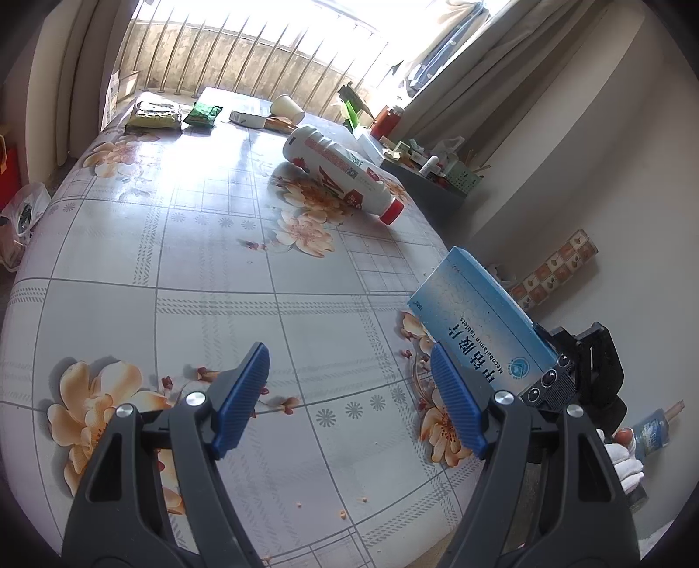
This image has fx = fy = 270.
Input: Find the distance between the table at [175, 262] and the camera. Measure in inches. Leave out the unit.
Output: 7.3
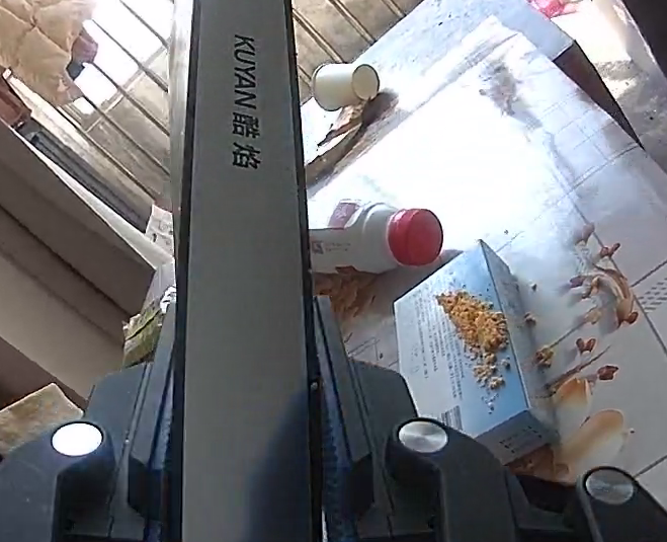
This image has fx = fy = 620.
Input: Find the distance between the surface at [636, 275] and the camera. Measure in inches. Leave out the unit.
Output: 12.0
